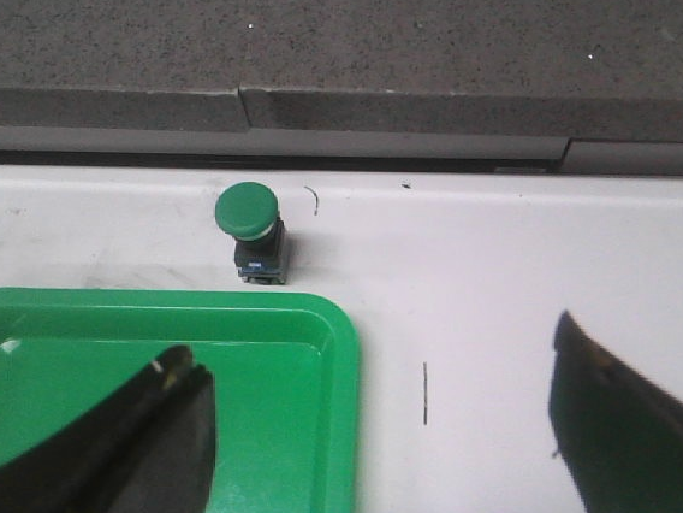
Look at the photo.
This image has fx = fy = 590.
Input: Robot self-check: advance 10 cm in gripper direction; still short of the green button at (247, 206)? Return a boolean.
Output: true
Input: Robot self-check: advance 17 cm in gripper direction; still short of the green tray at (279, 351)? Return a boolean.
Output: true
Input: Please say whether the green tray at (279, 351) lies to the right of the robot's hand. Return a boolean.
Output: false
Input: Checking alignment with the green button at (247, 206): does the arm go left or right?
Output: left
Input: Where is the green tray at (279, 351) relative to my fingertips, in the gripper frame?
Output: left 6.0 cm, then down 14.0 cm, then forward 23.0 cm
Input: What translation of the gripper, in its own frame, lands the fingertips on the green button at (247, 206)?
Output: left 7.5 cm, then down 4.4 cm, then forward 23.5 cm
